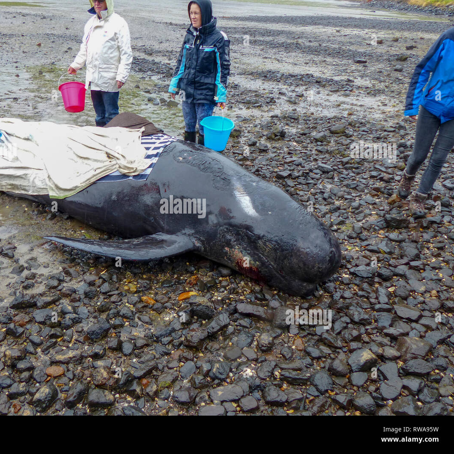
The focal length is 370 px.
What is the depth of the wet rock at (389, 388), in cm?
320.9
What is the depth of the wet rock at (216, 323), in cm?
382.2
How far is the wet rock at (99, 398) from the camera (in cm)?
307.6
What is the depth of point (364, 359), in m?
3.422
